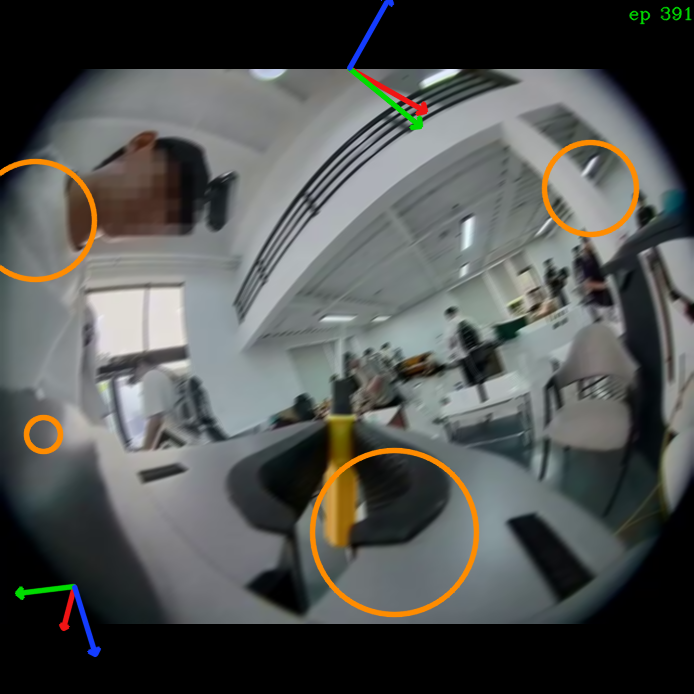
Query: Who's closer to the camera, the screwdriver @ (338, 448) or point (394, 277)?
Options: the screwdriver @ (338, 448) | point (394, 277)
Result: the screwdriver @ (338, 448)
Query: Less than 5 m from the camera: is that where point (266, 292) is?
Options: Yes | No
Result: Yes
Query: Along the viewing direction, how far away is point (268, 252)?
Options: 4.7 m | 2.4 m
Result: 2.4 m
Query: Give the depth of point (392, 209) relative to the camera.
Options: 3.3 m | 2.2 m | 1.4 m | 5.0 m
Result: 1.4 m
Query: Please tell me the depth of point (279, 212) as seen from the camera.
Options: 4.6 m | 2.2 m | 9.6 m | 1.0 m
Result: 2.2 m
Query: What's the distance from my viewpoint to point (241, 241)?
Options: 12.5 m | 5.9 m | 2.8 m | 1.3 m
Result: 2.8 m
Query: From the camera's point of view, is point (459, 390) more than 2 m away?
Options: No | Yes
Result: No
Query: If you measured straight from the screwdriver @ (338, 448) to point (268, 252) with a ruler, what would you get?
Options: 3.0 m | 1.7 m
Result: 3.0 m
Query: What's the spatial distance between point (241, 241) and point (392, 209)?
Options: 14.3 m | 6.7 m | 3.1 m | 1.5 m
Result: 3.1 m
